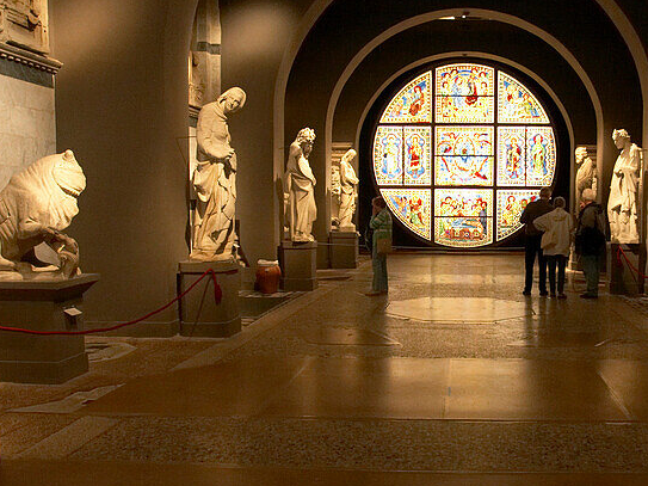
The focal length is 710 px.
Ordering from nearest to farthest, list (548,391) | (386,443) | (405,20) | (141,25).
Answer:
(386,443)
(548,391)
(141,25)
(405,20)

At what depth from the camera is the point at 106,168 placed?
804 cm

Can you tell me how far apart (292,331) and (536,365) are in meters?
3.07

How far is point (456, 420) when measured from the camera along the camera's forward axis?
4.65m

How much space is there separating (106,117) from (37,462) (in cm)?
463

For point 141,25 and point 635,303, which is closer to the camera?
point 141,25

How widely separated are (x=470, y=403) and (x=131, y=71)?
5172 millimetres

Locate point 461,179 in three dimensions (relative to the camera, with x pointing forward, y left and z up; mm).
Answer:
(20449, -4015, 1854)

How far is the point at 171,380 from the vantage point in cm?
610

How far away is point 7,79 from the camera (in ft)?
25.2

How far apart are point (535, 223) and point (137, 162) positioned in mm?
5849

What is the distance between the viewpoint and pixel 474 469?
3771 mm

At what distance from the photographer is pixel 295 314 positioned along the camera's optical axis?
9512 mm

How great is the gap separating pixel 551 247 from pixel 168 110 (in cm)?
587

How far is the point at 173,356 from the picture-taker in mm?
7092

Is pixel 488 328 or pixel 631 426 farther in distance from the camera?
pixel 488 328

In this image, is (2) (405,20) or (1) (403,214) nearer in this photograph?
(2) (405,20)

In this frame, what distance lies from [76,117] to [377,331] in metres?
3.95

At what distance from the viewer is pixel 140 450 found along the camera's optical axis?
4.38 metres

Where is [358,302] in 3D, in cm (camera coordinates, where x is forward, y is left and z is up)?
(1048, -53, -87)

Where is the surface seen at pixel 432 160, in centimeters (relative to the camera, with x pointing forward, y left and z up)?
(2061, -319, 241)

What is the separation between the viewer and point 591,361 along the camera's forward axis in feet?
20.6

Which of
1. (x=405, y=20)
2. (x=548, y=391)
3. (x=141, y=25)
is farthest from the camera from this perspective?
(x=405, y=20)
